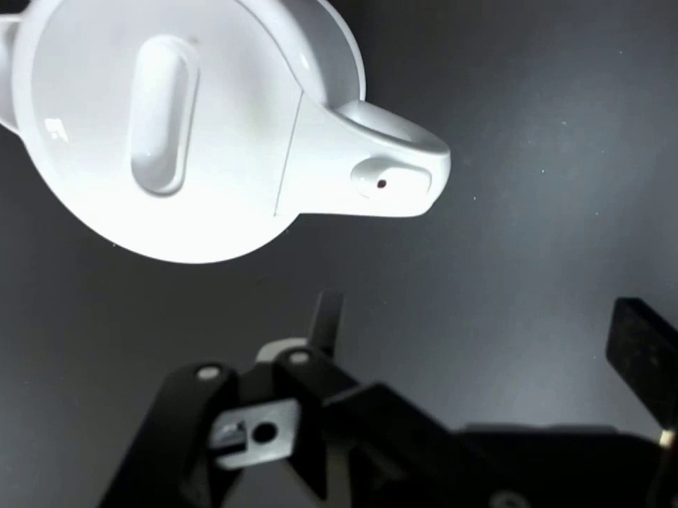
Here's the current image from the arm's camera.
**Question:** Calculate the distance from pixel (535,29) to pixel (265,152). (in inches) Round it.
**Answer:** About 9 in

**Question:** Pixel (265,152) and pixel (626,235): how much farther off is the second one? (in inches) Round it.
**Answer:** About 7 in

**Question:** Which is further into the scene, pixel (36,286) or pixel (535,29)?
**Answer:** Pixel (36,286)

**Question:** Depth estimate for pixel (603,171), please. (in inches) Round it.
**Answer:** About 14 in

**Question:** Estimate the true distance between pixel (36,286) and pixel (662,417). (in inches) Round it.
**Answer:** About 18 in

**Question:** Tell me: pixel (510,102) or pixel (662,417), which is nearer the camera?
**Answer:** Pixel (662,417)

